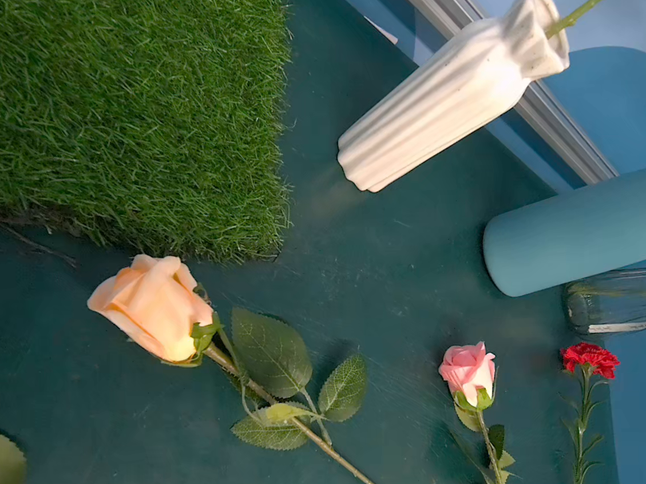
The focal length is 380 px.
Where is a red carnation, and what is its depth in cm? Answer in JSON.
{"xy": [579, 354], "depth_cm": 52.2}
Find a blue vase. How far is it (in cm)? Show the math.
Position in the image: (614, 223)
Endpoints: (593, 185), (619, 267)
Apparent size = sqrt((619 - 593)^2 + (267 - 185)^2) = 86 px
Real size ≈ 8.1 cm
Depth = focal length * real size / apparent size = 380 * 8.1 / 86 = 35.8 cm
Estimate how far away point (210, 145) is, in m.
0.249
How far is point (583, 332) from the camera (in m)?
0.567
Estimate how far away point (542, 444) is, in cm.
47.4
